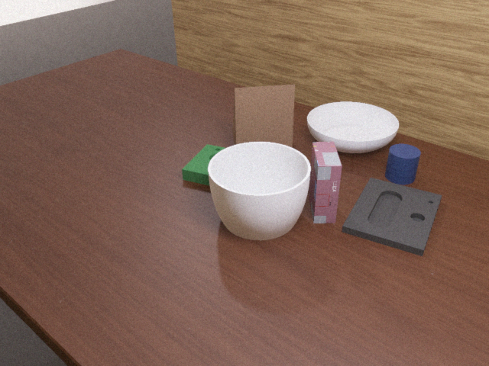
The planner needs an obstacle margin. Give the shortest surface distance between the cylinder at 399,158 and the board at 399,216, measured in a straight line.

~16 mm.

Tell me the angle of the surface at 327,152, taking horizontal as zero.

~0 degrees.

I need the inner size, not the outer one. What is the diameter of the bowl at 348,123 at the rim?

~150 mm.

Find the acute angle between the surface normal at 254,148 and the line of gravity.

~89 degrees.

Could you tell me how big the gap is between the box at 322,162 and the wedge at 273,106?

~133 mm.

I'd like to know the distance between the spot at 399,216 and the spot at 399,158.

~103 mm.

